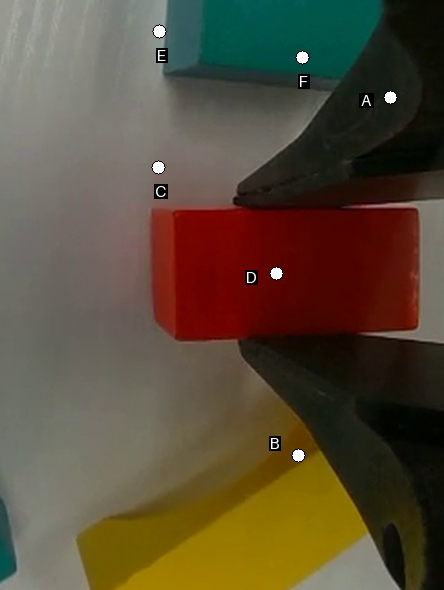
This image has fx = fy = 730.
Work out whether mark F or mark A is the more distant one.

mark F

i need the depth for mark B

15.7 cm

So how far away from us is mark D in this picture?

14.0 cm

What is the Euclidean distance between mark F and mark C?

3.9 cm

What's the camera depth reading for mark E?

14.8 cm

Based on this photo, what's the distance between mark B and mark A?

9.9 cm

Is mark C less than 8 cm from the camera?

no

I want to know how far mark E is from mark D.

5.6 cm

